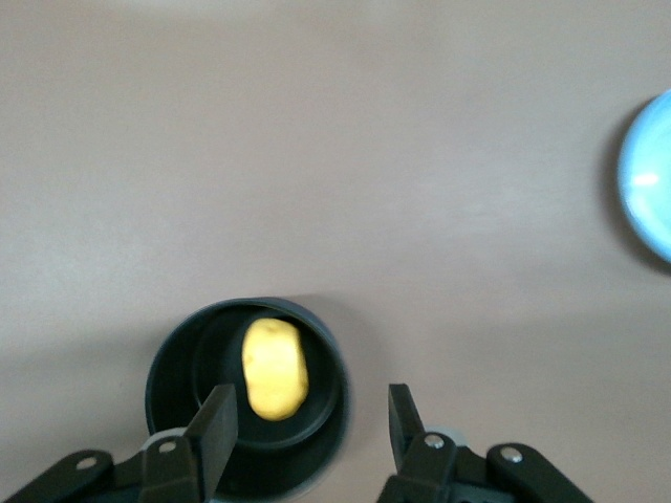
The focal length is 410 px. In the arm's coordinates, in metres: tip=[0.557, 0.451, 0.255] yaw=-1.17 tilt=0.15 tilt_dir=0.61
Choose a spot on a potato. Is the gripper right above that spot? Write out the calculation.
Potato: at (274, 358)
Where the gripper would land: (333, 319)
Offset right in the picture ≈ -0.054 m
Offset up in the picture ≈ -0.030 m
Picture right, in the arm's axes = (cos(yaw), sin(yaw)) = (cos(-1.17), sin(-1.17)) = (0.390, -0.921)
Picture up, in the arm's axes = (-sin(yaw), cos(yaw)) = (0.921, 0.390)
Move = offset right · picture right + offset up · picture up = -0.054 · (0.390, -0.921) + (-0.030) · (0.921, 0.390) = (-0.049, 0.038) m
New position = tip + move = (0.557, 0.451) + (-0.049, 0.038) = (0.508, 0.489) m
Length of the move = √((-0.049)² + 0.038²) = 0.062 m
Lined up (within 0.02 m)? 0.062 ≥ 0.02, so no
